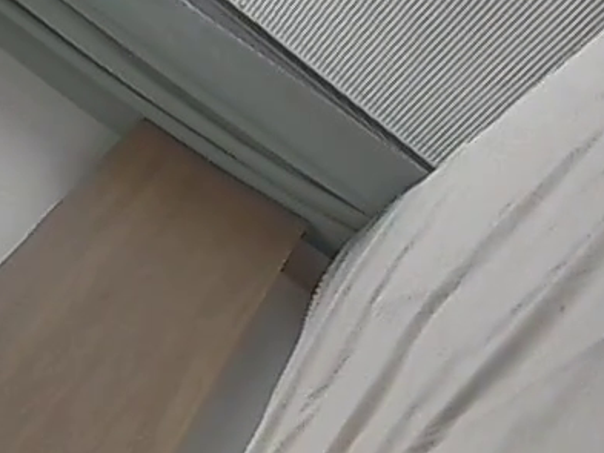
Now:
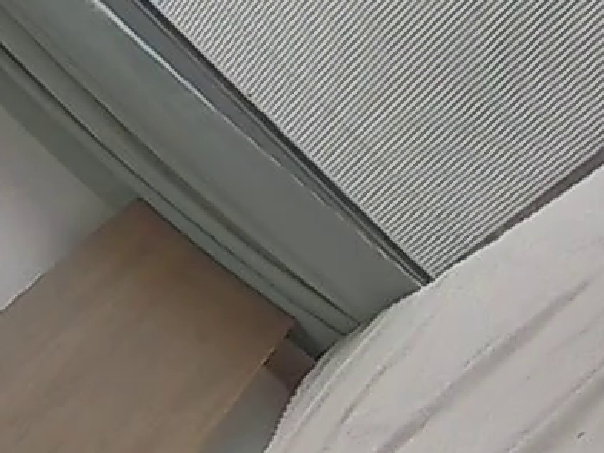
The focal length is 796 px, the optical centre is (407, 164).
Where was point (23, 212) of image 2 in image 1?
[32, 144]
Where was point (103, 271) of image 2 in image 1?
[118, 191]
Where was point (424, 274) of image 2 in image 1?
[429, 162]
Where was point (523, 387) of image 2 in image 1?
[553, 229]
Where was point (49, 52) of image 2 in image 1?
out of view
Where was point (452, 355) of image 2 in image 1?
[474, 221]
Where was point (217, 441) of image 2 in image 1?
[246, 345]
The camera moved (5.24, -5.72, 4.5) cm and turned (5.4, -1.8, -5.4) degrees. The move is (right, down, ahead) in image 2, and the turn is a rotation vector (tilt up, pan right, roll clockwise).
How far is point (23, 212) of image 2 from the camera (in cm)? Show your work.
In image 1: (32, 144)
Lens distortion: too large to triangulate
Estimated depth ~ 140.2 cm
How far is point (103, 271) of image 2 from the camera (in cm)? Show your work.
In image 1: (118, 191)
Lens distortion: too large to triangulate
Estimated depth ~ 136.0 cm
